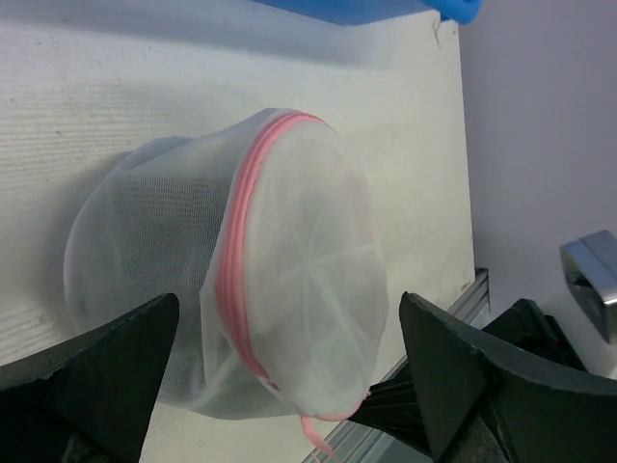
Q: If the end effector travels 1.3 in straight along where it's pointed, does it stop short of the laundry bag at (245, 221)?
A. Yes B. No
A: B
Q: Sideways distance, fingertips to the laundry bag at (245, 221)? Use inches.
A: left 0.7 in
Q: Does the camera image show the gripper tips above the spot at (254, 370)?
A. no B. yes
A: B
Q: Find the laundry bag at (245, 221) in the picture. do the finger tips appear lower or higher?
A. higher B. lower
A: B
